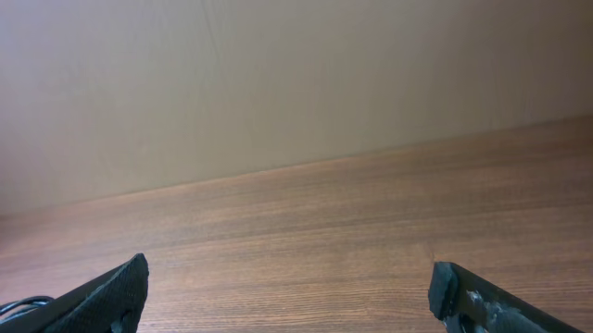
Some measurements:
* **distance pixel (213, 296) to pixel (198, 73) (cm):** 42
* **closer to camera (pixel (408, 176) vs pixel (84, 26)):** pixel (408, 176)
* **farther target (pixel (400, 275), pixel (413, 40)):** pixel (413, 40)
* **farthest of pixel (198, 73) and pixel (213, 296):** pixel (198, 73)
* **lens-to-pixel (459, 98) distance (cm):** 55
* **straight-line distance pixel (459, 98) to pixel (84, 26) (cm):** 72
